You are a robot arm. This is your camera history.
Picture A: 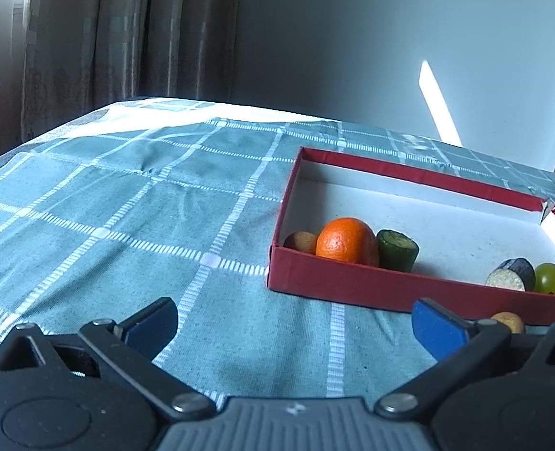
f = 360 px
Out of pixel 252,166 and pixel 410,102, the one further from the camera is pixel 410,102.
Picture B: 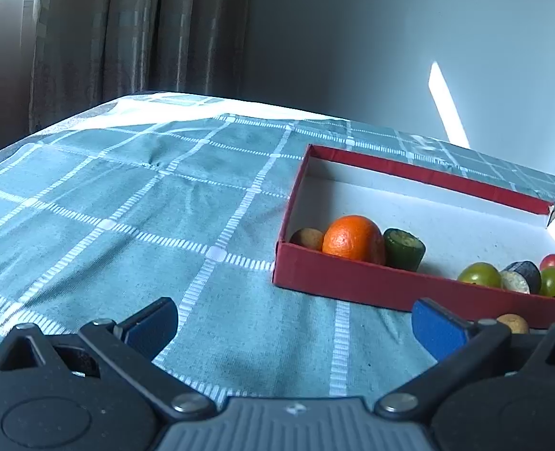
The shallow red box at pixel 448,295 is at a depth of 19.1 cm.
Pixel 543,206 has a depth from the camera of 33.2 cm.
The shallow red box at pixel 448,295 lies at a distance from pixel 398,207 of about 14.7 cm.
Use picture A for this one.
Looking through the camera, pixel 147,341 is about 10.8 cm away.
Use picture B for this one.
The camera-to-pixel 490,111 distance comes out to 93.2 cm.
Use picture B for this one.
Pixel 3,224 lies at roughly 21.6 cm from the camera.
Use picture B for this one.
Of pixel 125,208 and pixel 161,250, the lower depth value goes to pixel 161,250.
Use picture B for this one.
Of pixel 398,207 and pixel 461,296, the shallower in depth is pixel 461,296.
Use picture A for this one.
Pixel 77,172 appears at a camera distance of 31.7 cm.
